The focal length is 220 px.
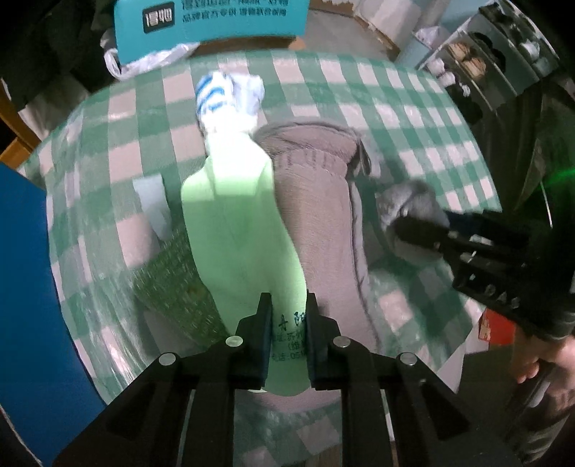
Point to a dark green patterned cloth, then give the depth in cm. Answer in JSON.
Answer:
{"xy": [172, 280], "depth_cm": 13.6}

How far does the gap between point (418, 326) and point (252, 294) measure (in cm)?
16.8

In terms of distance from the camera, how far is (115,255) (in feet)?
0.405

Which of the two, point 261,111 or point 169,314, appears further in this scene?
point 261,111

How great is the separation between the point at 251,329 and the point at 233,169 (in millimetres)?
99

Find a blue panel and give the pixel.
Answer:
(25, 287)

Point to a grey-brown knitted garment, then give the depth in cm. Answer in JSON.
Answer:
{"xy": [319, 200], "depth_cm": 13.3}

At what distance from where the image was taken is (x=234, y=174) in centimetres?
13.4

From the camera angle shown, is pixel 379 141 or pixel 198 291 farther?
pixel 379 141

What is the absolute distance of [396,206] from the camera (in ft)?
0.457

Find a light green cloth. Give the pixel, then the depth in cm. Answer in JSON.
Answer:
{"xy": [234, 223], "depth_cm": 12.8}

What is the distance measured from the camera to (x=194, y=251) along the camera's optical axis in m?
0.129

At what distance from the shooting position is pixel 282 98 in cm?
19.0

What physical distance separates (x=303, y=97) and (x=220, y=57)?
0.336 ft

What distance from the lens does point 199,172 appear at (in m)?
0.138

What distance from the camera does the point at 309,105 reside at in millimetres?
199

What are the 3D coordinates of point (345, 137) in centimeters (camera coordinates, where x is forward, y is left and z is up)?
(13.3, -4.0, 7.1)

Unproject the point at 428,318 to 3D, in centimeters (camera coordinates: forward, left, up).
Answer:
(18.2, -14.6, -7.8)

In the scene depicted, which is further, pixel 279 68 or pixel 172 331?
pixel 279 68

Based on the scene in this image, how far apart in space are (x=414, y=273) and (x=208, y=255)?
19.4 cm

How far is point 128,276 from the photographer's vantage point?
0.412 feet
